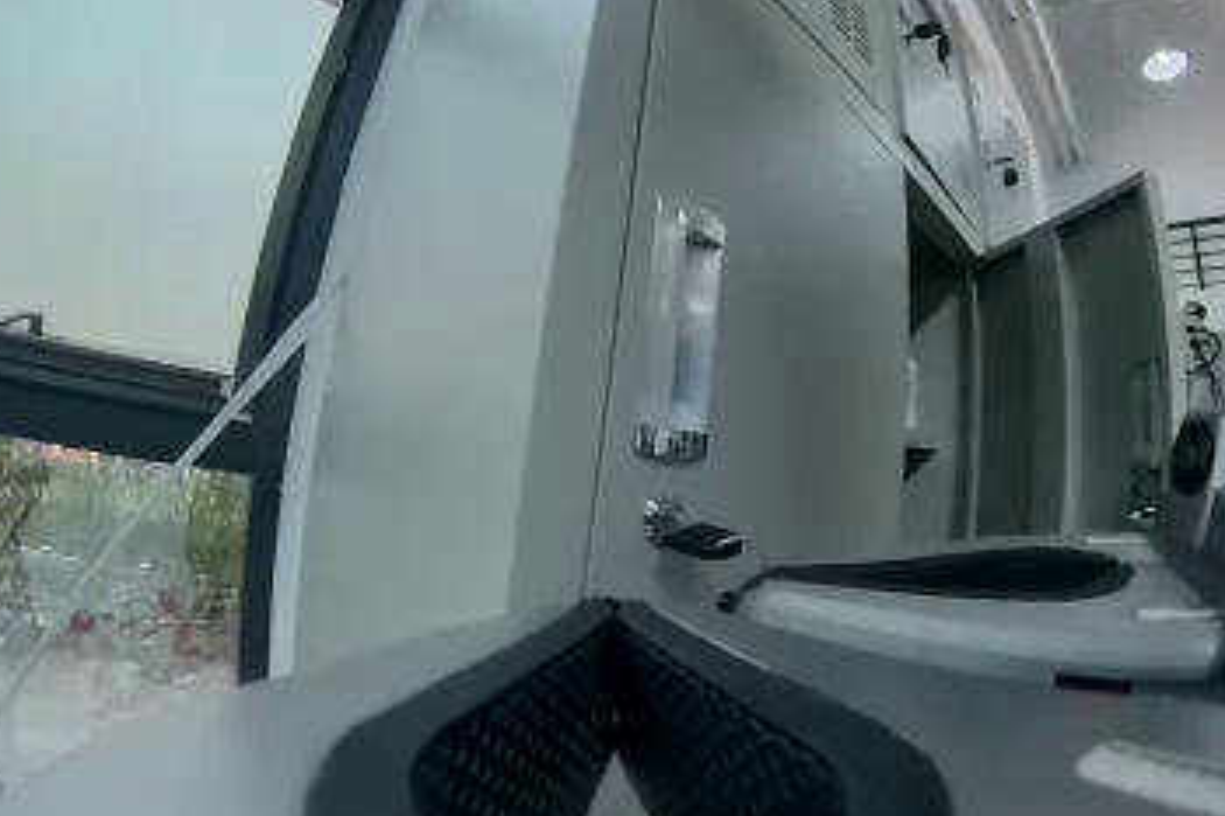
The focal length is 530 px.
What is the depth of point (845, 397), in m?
0.30
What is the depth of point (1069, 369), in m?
0.41
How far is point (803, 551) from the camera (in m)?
0.26
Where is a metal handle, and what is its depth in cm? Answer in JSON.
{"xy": [691, 243], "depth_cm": 22.2}
